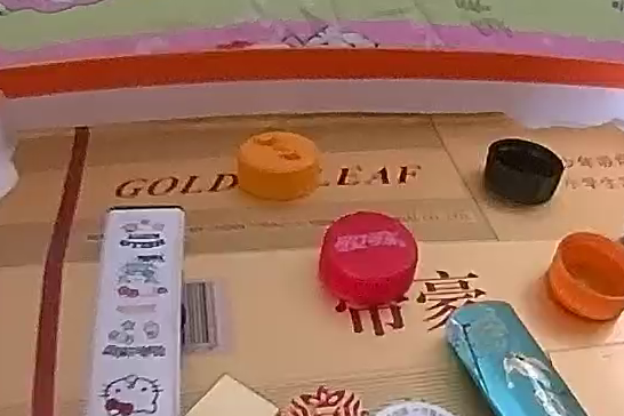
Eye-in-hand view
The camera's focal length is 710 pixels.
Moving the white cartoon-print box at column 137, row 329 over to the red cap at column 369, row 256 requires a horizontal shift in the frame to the right.
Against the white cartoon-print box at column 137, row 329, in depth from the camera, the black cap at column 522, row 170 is farther.
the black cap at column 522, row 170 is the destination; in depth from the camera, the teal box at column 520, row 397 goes farther
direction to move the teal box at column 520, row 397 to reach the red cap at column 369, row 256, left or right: left
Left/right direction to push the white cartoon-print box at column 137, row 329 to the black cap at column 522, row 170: right.
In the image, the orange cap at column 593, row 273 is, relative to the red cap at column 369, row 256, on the right.
